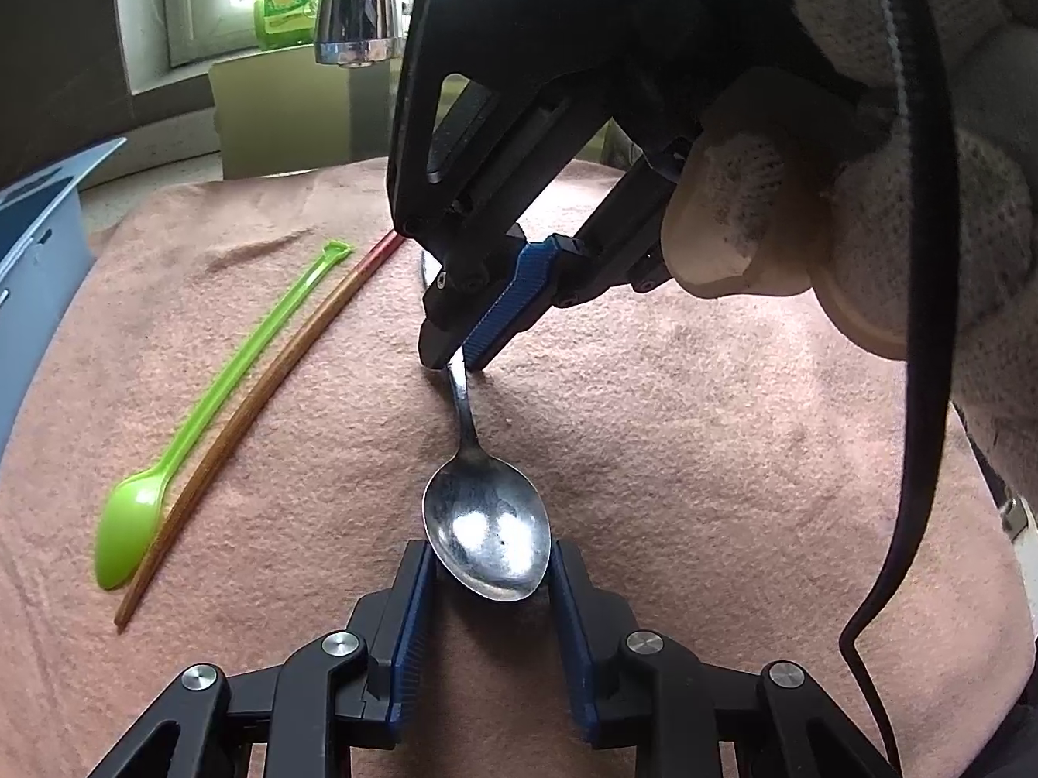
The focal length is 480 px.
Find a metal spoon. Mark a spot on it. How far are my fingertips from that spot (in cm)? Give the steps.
Where the fingertips would meet: pixel (492, 555), depth ≈ 13.1 cm
Metal spoon: pixel (486, 529), depth ≈ 12.1 cm
Ahead = object depth - fingertip depth = 12.1 - 13.1 = -1.0 cm
Right of the fingertips ≈ -0.1 cm
Down from the fingertips ≈ -1.0 cm
Total distance = √(ahead² + right² + down²) = √((-1.0)² + (-0.1)² + (-1.0)²) = 1.4 cm
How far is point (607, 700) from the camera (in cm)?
6.9
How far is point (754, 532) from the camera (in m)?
0.140
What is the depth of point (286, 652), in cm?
10.9
